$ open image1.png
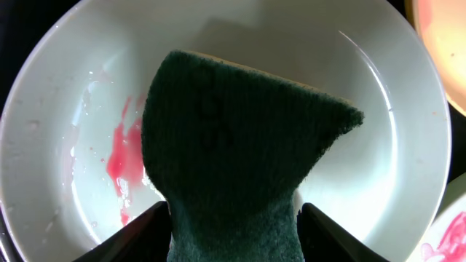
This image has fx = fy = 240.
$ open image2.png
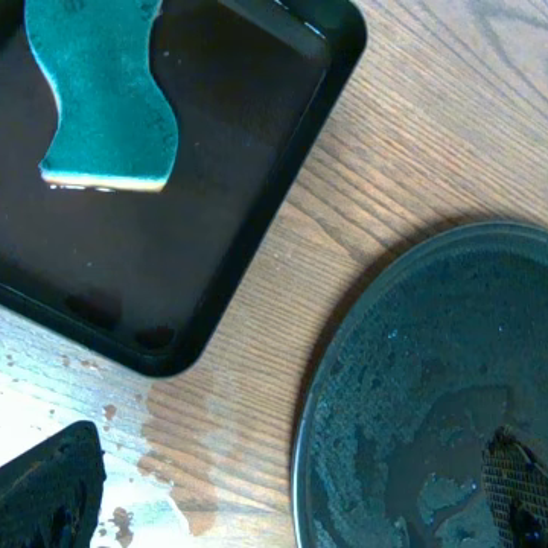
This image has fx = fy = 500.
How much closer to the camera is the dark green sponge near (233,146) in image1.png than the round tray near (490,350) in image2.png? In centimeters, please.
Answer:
31.8cm
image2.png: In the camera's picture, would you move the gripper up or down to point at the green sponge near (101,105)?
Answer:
up
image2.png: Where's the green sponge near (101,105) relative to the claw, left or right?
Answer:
left
